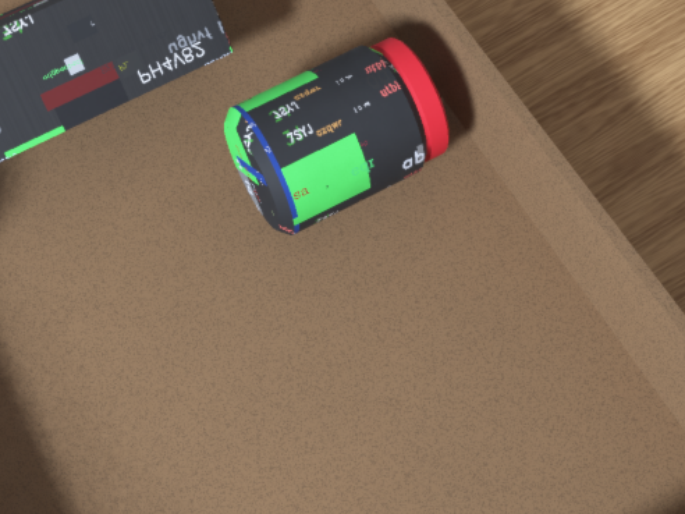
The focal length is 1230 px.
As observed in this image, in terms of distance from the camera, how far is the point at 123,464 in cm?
67.2

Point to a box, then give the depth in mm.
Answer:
[38,70], 701 mm

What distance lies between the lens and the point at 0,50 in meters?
0.691

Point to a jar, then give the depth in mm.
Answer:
(337,134), 676 mm

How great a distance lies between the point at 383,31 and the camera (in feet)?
2.628

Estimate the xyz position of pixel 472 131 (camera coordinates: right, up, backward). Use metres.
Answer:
(0.079, 0.077, -0.757)

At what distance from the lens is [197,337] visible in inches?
27.77

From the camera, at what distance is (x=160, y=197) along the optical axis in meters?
0.748

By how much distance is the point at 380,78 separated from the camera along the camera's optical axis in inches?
27.00

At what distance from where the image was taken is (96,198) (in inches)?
29.46

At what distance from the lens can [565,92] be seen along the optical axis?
2.561ft
